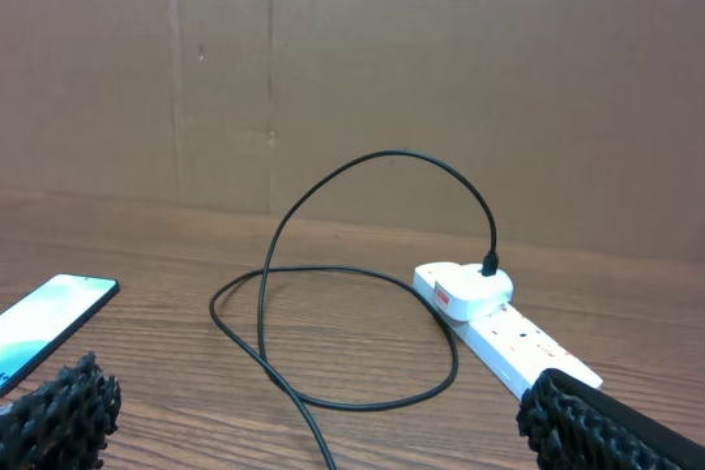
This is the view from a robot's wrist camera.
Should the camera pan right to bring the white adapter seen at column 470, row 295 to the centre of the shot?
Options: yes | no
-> yes
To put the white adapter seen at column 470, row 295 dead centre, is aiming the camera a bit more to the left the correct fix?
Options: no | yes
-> no
